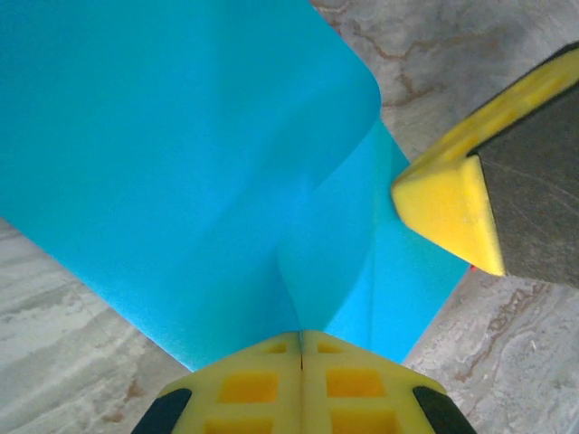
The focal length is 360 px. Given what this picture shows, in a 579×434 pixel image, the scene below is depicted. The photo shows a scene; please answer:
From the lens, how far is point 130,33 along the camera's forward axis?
87 mm

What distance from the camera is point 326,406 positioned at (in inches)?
2.29

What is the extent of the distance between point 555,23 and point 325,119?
13.5 cm

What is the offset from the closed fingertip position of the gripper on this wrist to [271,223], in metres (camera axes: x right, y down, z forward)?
(-0.008, -0.033, 0.013)

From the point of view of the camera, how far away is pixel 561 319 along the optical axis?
0.579ft

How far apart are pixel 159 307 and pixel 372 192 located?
0.246 feet

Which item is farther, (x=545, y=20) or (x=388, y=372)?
(x=545, y=20)

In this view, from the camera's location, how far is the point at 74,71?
82 mm

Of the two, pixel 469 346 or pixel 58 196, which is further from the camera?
pixel 469 346

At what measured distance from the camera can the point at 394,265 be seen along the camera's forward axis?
0.414 ft

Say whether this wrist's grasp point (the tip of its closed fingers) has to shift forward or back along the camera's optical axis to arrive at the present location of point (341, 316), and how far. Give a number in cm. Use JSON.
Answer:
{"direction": "forward", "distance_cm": 2.5}

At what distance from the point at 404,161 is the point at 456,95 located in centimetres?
3.8

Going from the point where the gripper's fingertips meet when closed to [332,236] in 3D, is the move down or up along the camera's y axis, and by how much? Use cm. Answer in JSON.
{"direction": "up", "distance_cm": 2.9}

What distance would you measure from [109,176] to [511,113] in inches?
4.12

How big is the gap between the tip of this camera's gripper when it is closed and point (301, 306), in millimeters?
20

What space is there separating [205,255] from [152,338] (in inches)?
1.00

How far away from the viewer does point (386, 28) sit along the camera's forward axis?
4.78 inches

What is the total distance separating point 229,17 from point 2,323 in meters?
0.094

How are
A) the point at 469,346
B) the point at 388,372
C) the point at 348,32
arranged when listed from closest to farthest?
1. the point at 388,372
2. the point at 348,32
3. the point at 469,346

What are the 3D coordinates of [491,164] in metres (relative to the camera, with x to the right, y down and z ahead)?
(0.047, -0.013, 0.085)

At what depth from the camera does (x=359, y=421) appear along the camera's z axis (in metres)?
0.059

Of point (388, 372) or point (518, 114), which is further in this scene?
point (518, 114)

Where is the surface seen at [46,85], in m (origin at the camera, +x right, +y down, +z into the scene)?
(-0.056, -0.030, 0.080)

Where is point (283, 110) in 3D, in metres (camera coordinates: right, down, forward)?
(-0.003, -0.032, 0.105)

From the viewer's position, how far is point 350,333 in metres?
0.120

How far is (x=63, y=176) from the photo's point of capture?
0.082m

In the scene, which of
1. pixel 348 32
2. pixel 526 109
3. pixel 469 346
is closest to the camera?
pixel 526 109
